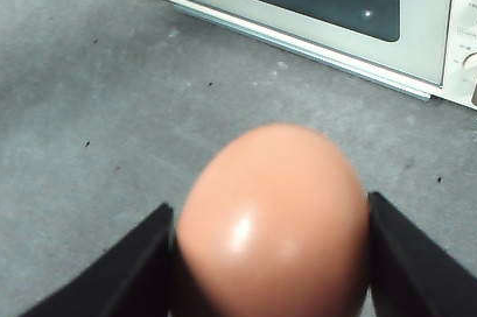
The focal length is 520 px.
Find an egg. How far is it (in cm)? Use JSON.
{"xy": [269, 283], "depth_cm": 9.0}
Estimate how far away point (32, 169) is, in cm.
47.7
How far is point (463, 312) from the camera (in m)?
0.075
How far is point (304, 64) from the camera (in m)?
0.482
